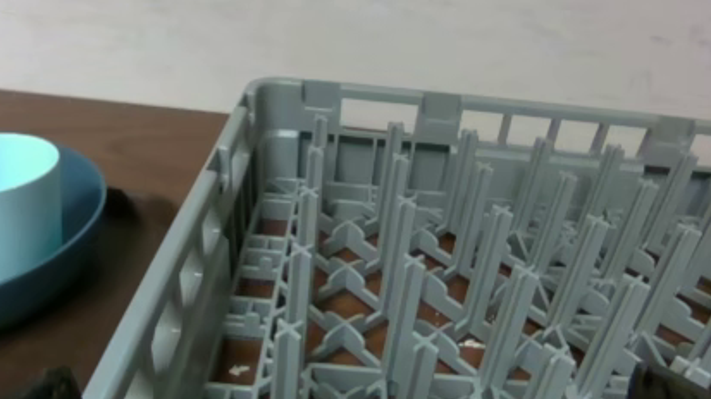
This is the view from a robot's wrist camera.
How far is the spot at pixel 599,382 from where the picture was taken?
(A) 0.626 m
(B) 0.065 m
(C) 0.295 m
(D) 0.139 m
(C)

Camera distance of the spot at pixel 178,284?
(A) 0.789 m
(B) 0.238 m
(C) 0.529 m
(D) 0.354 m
(B)

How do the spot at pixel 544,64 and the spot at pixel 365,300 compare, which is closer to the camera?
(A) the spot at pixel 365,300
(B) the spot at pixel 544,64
(A)

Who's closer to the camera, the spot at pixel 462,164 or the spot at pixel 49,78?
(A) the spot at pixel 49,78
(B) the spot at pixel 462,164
(B)

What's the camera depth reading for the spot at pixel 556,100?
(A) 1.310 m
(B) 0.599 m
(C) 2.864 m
(B)

